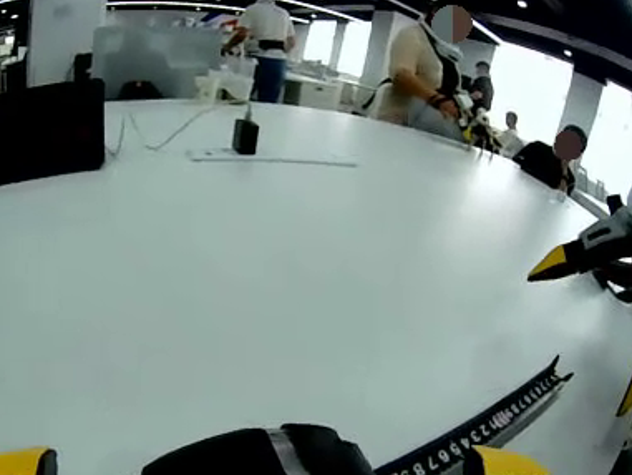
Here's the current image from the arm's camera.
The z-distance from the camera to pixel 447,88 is 1516mm.
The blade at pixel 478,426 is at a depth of 186mm.
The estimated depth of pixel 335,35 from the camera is 5993mm.
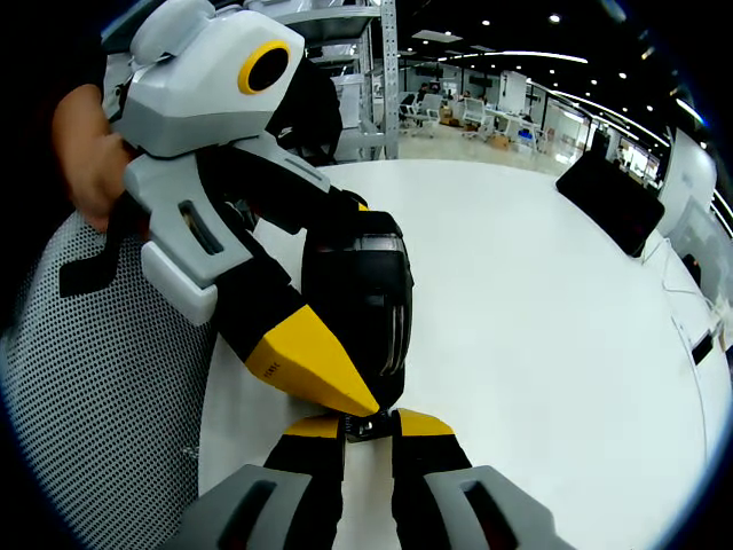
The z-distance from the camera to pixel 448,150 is 2654mm.
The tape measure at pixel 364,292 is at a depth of 81mm.
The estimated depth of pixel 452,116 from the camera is 3425mm.
